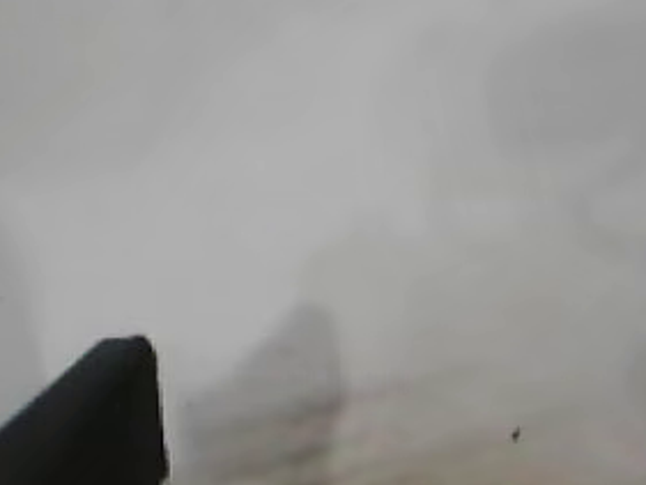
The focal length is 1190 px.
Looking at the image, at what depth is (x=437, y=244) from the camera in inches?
10.51

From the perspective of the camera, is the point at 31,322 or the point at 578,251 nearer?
the point at 31,322

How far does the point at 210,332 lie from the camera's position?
252 millimetres

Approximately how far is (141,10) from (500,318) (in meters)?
0.104

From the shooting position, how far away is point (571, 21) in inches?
11.12

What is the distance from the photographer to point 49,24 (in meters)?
0.253

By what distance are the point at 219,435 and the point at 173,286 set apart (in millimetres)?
32

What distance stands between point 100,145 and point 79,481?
0.159m

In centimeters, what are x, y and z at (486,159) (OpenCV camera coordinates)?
(3.8, -1.9, 27.2)

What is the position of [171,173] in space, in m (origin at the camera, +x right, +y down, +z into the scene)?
(-0.032, -0.015, 0.255)

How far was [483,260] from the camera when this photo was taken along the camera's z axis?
26.9 centimetres

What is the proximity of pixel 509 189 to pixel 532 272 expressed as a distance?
0.020m

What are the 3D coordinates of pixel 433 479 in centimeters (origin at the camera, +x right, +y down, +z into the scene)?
(2.4, 5.1, 26.0)

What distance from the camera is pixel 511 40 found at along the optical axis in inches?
10.95

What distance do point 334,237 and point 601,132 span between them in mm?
72

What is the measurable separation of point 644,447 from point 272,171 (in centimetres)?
10.6

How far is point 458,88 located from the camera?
273 mm

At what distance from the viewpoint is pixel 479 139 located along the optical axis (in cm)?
27.3

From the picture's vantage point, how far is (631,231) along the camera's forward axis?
0.279 meters
